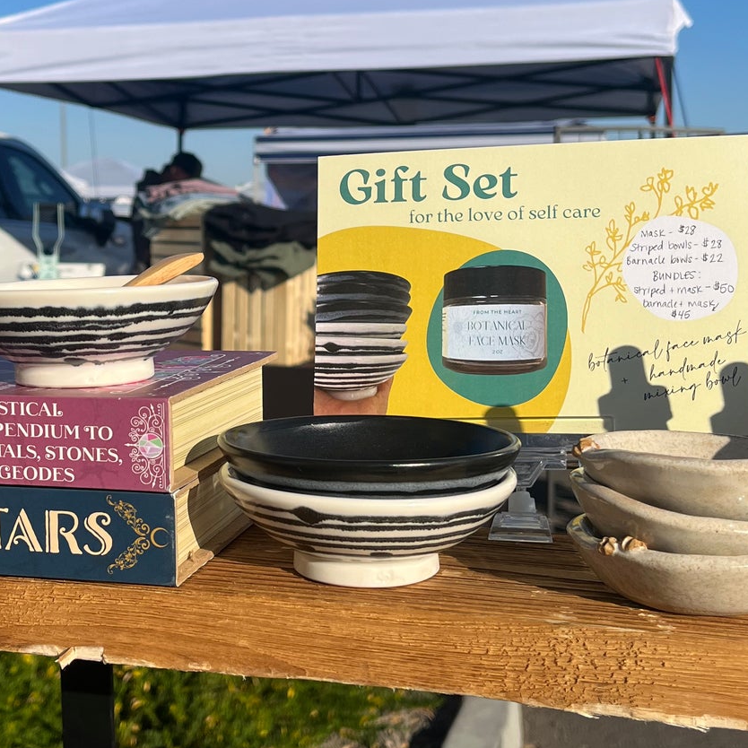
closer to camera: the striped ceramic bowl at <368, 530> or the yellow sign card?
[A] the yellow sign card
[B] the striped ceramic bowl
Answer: [B] the striped ceramic bowl
